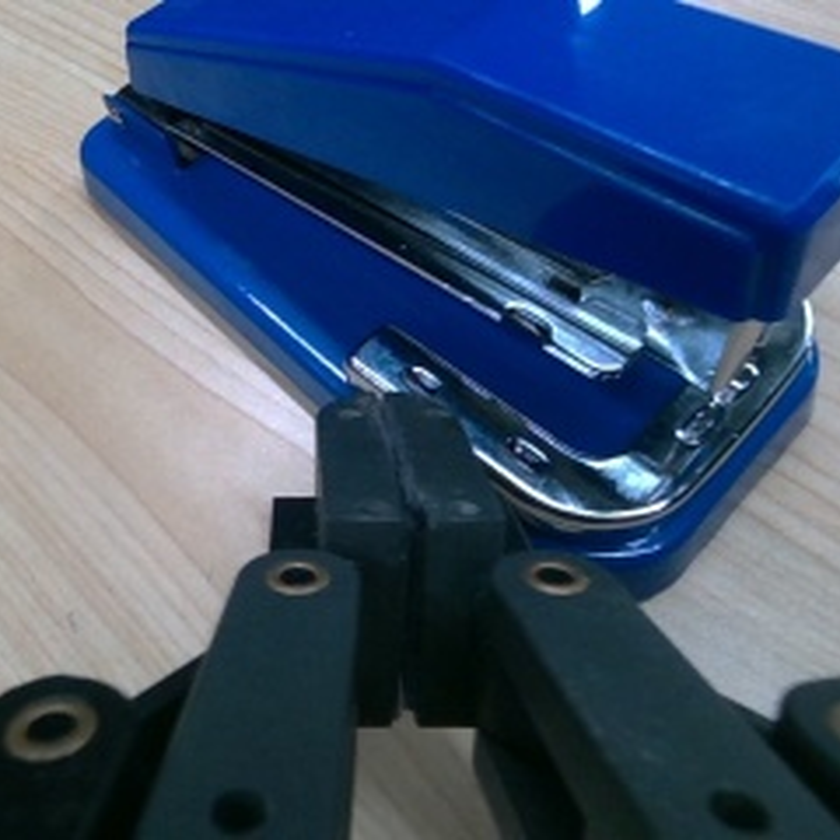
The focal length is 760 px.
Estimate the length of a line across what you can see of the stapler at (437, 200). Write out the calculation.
True span ≈ 11.7 cm
Edges: (131, 80), (815, 350)
Span in the image = √((815 − 131)² + (350 − 80)²) = 735 px
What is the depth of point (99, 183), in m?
0.150
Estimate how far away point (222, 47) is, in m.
0.095
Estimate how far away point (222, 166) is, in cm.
13.7
